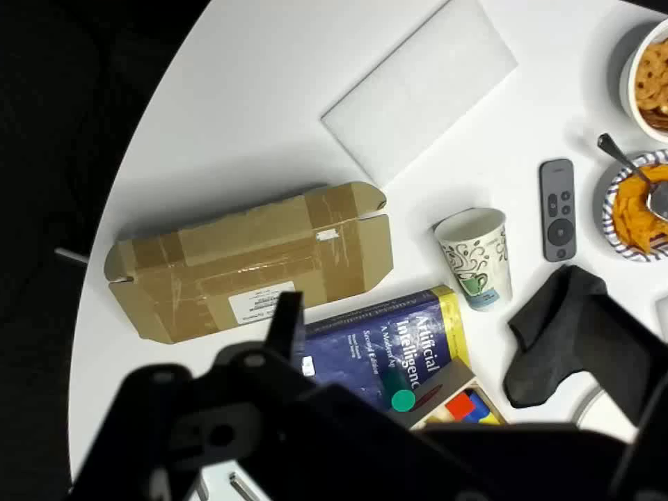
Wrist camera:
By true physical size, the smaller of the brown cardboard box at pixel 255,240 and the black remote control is the black remote control.
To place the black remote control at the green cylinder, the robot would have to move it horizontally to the left in the image.
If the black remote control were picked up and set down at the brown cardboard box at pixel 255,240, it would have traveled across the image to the left.
